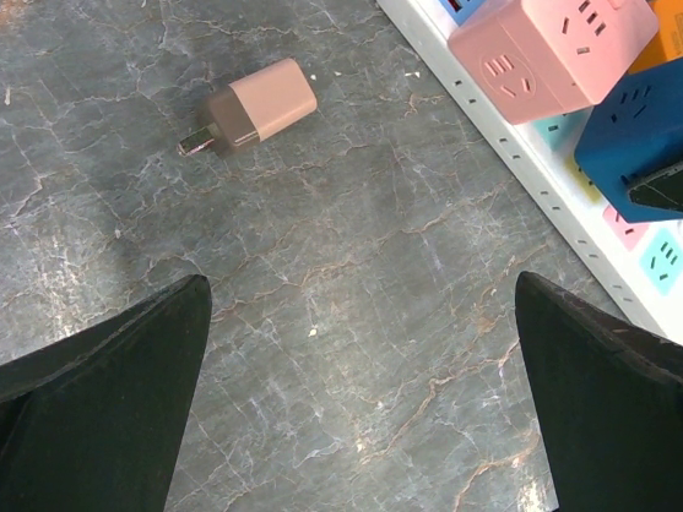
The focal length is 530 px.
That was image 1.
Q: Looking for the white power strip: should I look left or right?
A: right
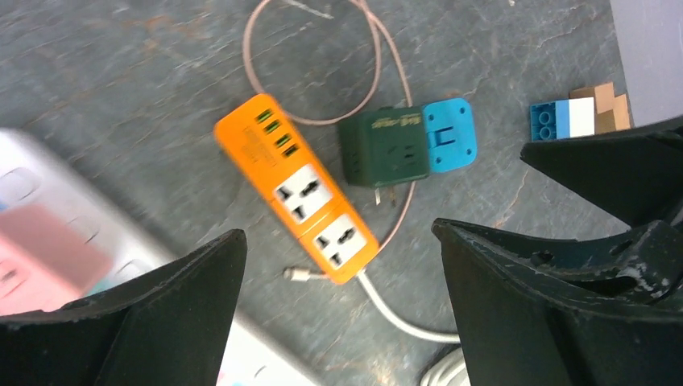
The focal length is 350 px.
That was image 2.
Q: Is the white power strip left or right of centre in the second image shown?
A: left
